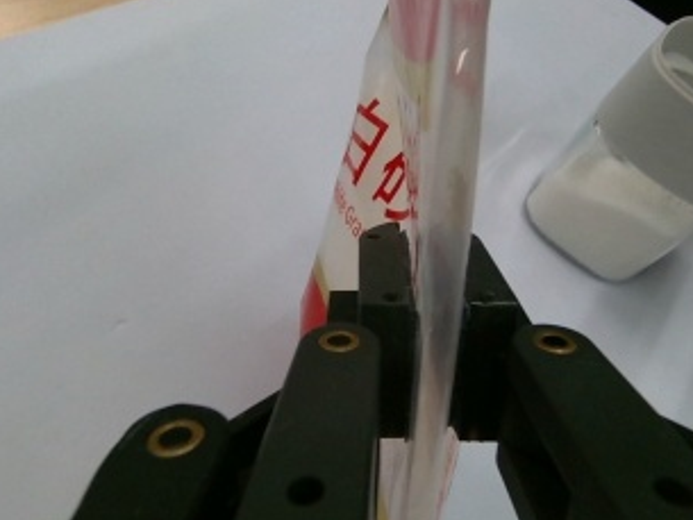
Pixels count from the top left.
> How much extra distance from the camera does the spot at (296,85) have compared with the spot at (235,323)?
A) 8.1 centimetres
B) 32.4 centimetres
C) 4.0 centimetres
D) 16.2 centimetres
A
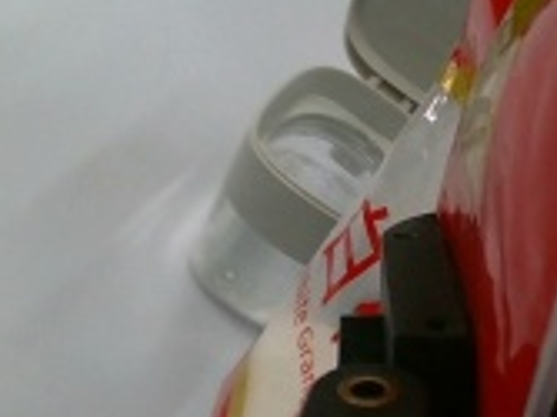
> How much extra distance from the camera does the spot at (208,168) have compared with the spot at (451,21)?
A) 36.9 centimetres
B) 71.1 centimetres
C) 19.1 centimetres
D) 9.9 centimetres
D
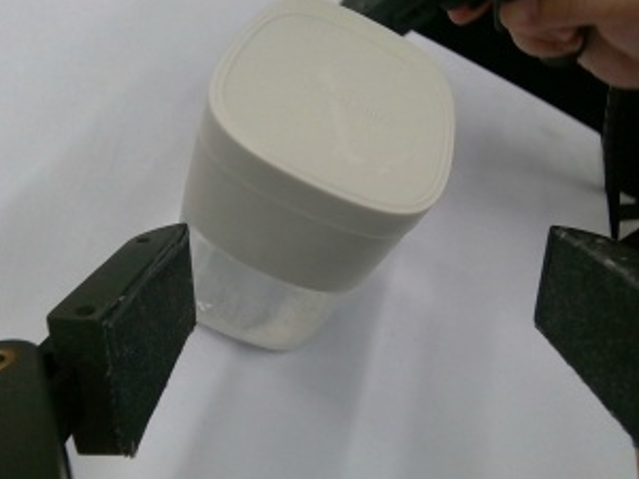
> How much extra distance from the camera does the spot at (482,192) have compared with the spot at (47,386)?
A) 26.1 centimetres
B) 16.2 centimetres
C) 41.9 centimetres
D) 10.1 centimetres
A
